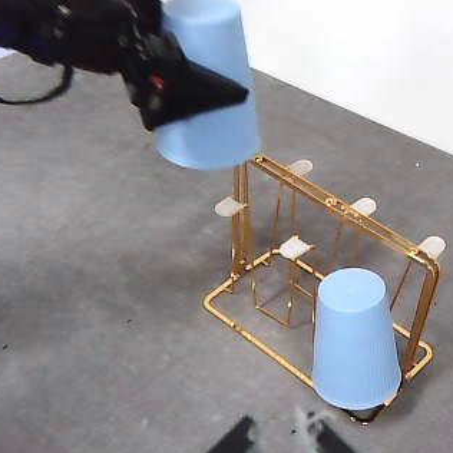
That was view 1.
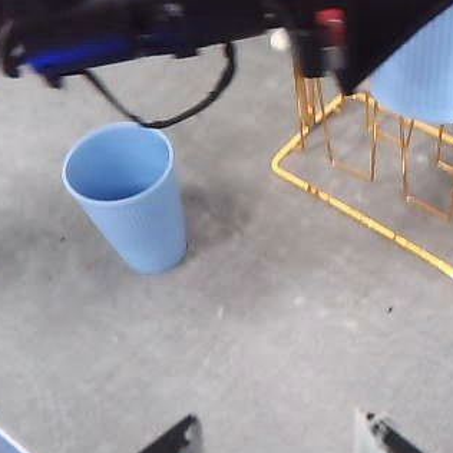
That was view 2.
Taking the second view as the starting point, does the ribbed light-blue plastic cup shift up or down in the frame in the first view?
Down
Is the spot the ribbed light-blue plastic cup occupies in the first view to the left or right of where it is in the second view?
Right
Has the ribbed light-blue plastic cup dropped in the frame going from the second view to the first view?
Yes
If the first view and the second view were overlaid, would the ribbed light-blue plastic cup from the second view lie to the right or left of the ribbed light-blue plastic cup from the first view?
Left
